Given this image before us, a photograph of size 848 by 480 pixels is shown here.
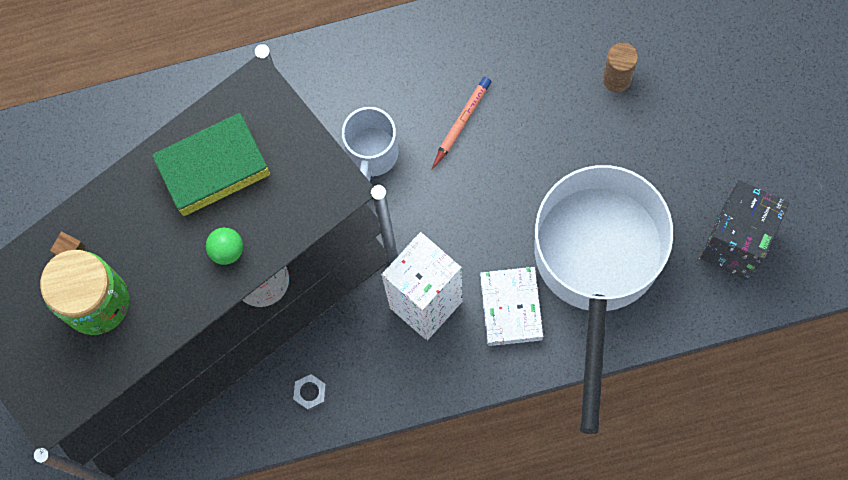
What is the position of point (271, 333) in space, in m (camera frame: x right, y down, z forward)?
(-0.195, 0.119, 2.116)

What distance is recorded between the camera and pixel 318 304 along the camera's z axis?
212.3cm

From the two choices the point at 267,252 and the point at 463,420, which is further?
the point at 463,420

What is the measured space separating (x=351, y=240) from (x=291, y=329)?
0.668 feet

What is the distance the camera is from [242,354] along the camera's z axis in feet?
6.926

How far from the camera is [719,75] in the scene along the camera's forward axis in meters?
2.184

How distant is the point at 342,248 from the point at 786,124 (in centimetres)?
62.6

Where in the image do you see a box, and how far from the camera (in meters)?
(423, 286), 1.915 meters

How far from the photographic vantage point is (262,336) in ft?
6.941

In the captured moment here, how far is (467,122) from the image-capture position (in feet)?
7.149

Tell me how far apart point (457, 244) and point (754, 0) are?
517mm

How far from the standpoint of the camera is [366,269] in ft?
6.994

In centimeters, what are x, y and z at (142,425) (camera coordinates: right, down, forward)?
(-35.6, 23.5, 209.4)

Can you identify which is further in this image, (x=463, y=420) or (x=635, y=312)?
(x=463, y=420)

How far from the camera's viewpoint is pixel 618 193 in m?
2.147

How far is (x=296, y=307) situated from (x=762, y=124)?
2.142 ft

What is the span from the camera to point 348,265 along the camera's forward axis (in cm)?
213.4

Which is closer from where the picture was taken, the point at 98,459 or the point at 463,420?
the point at 98,459

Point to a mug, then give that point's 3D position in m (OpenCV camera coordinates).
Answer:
[370,140], at (-0.070, -0.131, 2.173)
